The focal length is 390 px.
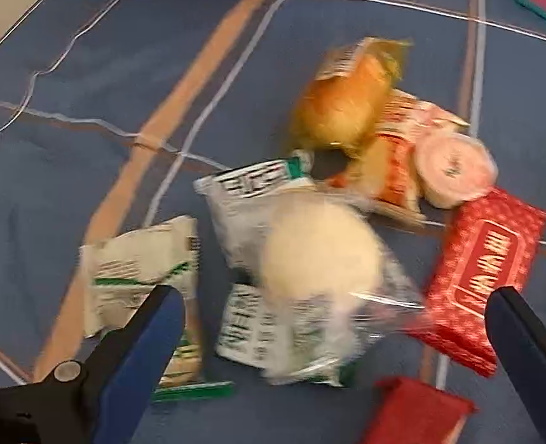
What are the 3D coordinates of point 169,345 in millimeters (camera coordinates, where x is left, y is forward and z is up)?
(29, 101, -34)

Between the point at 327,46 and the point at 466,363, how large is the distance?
0.878 feet

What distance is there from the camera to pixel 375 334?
17.3 centimetres

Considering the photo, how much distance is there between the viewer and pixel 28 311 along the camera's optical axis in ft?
0.780

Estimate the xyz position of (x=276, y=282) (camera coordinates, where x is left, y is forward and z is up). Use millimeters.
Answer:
(-1, 164, -25)

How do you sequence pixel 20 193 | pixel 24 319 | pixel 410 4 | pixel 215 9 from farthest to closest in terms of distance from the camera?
pixel 215 9 > pixel 410 4 > pixel 20 193 > pixel 24 319

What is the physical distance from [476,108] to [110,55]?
0.350m

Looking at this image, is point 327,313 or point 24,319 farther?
point 24,319

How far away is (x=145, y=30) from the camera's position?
1.196ft

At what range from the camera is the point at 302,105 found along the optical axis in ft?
0.774

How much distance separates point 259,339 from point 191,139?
160 mm

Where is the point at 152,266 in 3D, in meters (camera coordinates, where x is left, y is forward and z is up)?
(0.072, 0.222, -0.027)

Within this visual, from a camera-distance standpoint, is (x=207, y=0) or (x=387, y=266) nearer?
(x=387, y=266)

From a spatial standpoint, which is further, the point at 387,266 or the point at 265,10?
the point at 265,10

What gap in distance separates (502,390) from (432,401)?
0.166 ft

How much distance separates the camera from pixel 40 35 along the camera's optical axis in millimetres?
413

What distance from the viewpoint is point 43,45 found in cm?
39.8

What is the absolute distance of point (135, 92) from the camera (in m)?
0.317

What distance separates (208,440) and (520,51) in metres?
0.388

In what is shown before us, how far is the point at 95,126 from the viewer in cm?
30.4

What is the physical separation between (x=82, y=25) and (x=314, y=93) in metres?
0.352

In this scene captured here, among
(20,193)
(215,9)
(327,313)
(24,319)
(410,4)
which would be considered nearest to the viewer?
(327,313)

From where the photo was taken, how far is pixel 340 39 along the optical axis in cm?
31.1
